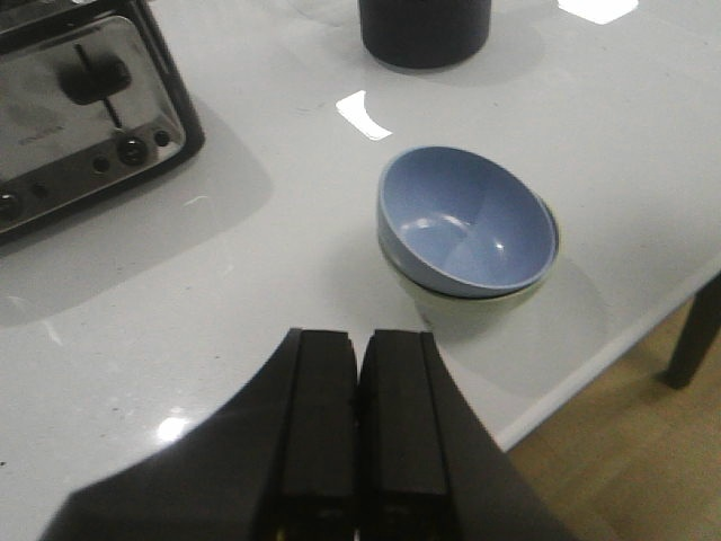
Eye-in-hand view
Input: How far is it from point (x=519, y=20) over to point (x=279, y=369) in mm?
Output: My estimate is 727 millimetres.
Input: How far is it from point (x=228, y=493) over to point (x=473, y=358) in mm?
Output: My estimate is 356 millimetres.
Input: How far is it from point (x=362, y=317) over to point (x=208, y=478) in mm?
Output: My estimate is 367 millimetres.
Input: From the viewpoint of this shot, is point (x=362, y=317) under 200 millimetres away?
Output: No.
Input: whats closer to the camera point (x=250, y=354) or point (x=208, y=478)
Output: That's point (x=208, y=478).
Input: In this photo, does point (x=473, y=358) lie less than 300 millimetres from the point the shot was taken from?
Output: No.
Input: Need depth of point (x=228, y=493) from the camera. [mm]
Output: Maybe 66 millimetres.
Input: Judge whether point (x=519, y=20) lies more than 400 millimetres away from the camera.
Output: Yes.
